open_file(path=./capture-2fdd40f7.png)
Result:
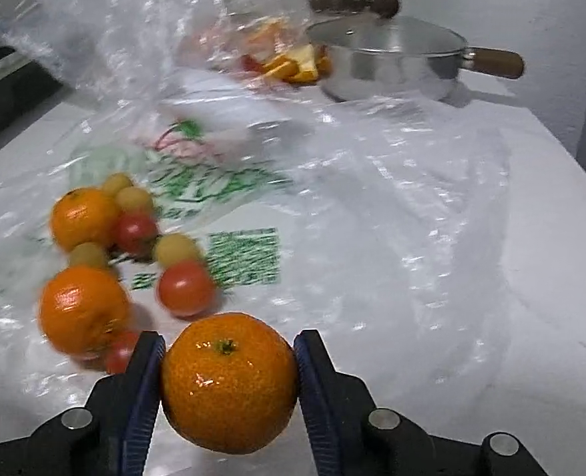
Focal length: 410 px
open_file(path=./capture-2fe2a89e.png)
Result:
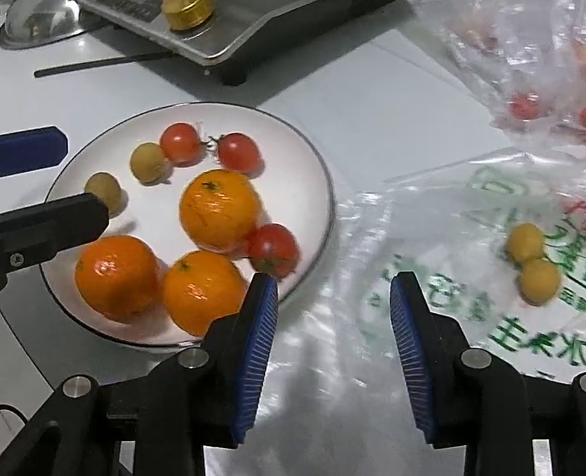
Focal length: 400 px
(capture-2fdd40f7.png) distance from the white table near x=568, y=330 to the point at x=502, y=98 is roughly 32.5 cm
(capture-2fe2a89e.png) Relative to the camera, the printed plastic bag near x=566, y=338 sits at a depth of 18.9 cm.
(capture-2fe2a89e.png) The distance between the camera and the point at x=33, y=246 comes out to 10.7 cm.
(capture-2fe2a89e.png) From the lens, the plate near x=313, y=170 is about 23.2 cm away.
